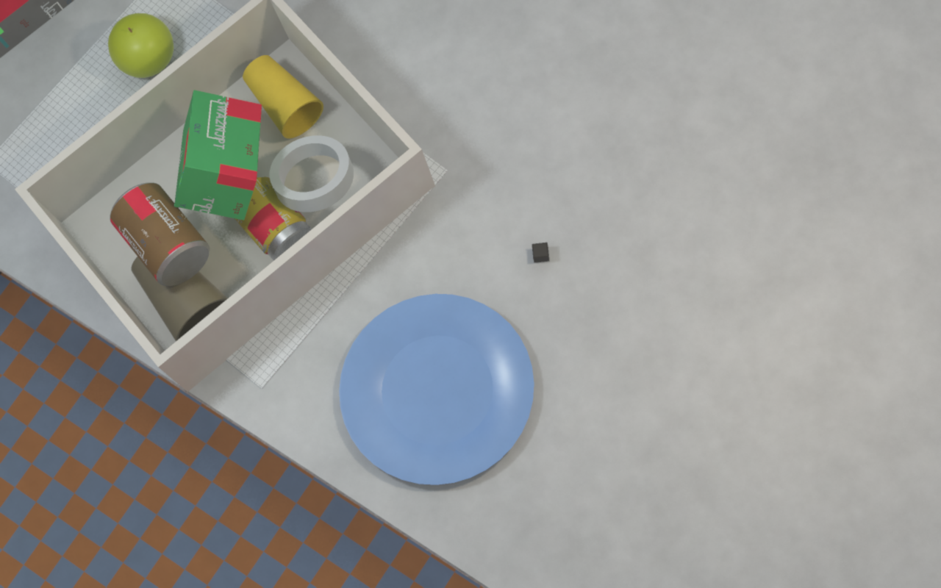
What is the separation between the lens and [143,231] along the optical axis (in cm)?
184.0

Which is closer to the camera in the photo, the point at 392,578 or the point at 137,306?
the point at 137,306

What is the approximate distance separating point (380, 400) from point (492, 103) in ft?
1.347

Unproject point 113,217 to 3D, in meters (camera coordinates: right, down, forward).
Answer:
(-0.425, -0.092, 1.867)

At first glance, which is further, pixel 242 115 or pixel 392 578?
pixel 392 578

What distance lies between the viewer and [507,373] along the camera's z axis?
187.8 cm

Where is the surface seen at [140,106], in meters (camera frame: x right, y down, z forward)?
(-0.408, -0.232, 1.934)

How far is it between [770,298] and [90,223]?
86.2 centimetres

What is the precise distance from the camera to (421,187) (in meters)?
1.944

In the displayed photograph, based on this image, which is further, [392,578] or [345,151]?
[392,578]

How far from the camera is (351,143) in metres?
2.000

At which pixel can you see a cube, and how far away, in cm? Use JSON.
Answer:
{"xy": [540, 252], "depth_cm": 190.9}

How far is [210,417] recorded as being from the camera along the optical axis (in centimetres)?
266.0

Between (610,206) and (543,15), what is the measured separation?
0.914ft

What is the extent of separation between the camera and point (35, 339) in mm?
2739

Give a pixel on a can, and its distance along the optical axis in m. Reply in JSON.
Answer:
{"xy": [159, 234], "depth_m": 1.834}

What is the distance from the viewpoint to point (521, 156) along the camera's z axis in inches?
77.58

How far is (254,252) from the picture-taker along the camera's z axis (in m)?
1.970
